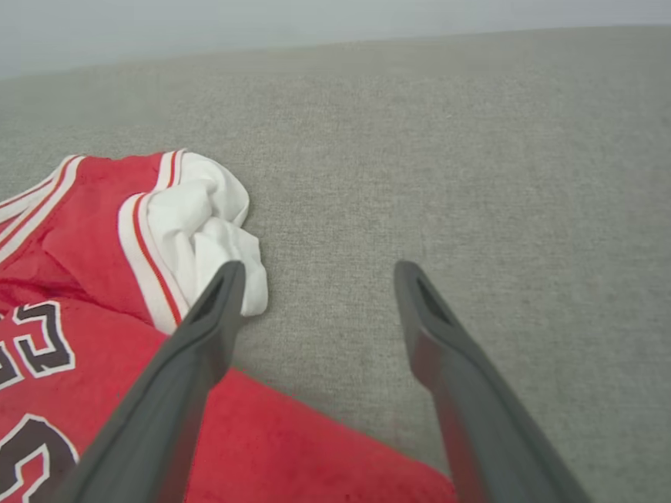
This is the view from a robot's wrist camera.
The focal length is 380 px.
Estimate depth: point x=530, y=67.
1) 290 millimetres
2) 589 millimetres
Answer: 1
i need the depth for point x=639, y=497
1) 83 millimetres
2) 141 millimetres
Answer: 2
At what distance from the camera does point x=230, y=192 appear?
1) 214 millimetres
2) 399 millimetres
3) 744 millimetres
Answer: 1
Along the viewing direction, how far away is point x=492, y=334?
1) 175 millimetres
2) 115 millimetres
Answer: 1
How far away does point x=122, y=223 sit from the point where this was shot?
1) 87 millimetres
2) 185 millimetres
3) 396 millimetres
4) 846 millimetres
Answer: 2
Is point x=34, y=85 more in the foreground than point x=558, y=129?
1) Yes
2) No
Answer: 2
Based on this photo, what's the distance between point x=230, y=192 and point x=530, y=67?
1) 609 millimetres
2) 387 millimetres
3) 246 millimetres
Answer: 3
Please compute the straight-line distance between point x=492, y=334 and point x=558, y=129.
1) 77 millimetres
2) 301 millimetres
3) 152 millimetres
Answer: 3
